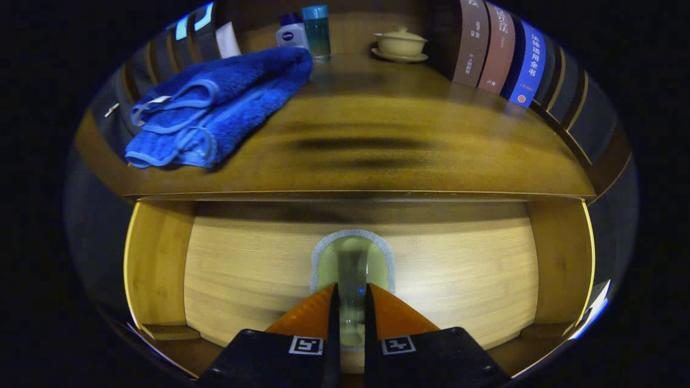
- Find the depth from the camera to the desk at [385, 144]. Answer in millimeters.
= 117
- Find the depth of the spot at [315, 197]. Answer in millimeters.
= 103
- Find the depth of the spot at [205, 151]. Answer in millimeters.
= 97
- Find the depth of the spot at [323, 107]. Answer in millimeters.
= 147
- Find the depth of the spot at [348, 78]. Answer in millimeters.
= 182
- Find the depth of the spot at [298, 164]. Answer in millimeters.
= 112
